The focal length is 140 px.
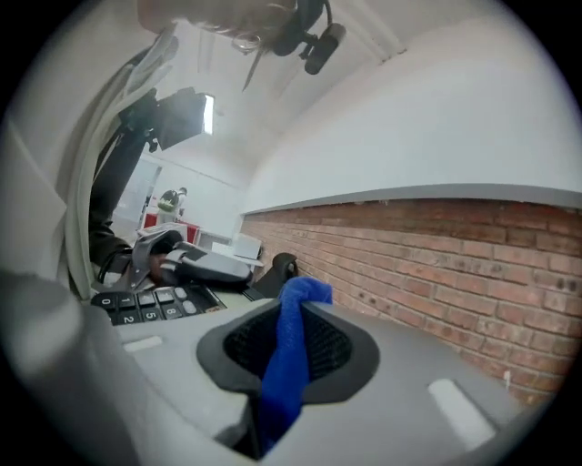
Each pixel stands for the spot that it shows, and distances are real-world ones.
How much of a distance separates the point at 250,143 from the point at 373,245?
130.73 inches

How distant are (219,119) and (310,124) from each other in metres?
2.104

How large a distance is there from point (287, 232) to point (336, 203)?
2.026 feet

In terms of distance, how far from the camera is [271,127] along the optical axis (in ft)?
7.129

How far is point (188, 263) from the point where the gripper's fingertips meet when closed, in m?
0.113

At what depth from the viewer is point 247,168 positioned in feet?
10.774

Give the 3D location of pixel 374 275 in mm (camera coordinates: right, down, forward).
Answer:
(370, 190, 549)

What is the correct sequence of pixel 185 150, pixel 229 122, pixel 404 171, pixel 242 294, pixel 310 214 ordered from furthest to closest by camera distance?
pixel 185 150
pixel 229 122
pixel 310 214
pixel 404 171
pixel 242 294

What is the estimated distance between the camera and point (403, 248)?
0.477 meters

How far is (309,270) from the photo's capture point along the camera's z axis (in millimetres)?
911

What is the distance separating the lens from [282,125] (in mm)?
2039

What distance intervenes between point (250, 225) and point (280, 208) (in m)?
1.308

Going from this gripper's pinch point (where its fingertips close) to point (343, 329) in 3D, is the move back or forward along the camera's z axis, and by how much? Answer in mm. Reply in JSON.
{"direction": "back", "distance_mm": 44}

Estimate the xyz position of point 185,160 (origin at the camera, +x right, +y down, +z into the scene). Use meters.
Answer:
(-2.543, -1.743, 2.618)

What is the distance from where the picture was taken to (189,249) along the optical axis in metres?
0.153

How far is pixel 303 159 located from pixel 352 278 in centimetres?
109.6

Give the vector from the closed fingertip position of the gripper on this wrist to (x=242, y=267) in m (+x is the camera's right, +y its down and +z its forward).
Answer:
(-0.051, -0.013, 0.048)

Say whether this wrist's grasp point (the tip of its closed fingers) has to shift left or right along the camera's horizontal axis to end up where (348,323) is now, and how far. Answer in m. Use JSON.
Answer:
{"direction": "right", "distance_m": 0.039}

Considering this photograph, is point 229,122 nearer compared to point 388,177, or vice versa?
point 388,177

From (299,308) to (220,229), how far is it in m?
3.417

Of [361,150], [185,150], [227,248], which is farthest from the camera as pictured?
[185,150]

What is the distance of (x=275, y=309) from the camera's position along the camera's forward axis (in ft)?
0.306

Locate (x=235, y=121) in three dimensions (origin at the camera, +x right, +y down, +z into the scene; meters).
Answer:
(-1.078, -2.166, 2.142)

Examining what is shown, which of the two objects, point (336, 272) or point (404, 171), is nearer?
point (404, 171)

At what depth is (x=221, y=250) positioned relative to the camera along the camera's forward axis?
1.571 meters

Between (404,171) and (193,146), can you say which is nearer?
(404,171)

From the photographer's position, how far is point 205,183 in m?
2.879
